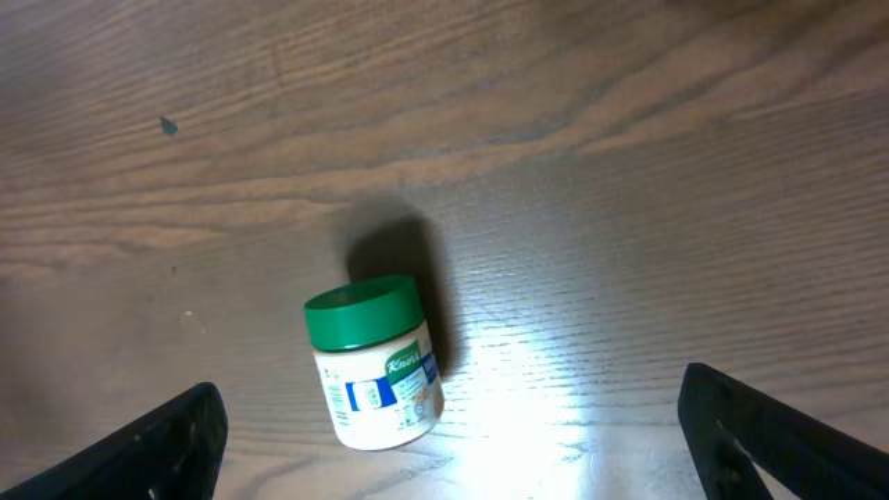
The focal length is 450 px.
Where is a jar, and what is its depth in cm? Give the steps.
Pixel: (366, 320)
Edges: (321, 378), (431, 350)
Size in pixels = √((431 − 321)² + (378 − 350)²) = 114 px
Actual size ≈ 6.1 cm
Depth = focal length × actual size ÷ size in pixels = 450 × 6.1 ÷ 114 = 24.1 cm
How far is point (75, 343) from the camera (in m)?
0.386
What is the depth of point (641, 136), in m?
0.233
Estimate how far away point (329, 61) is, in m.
0.272
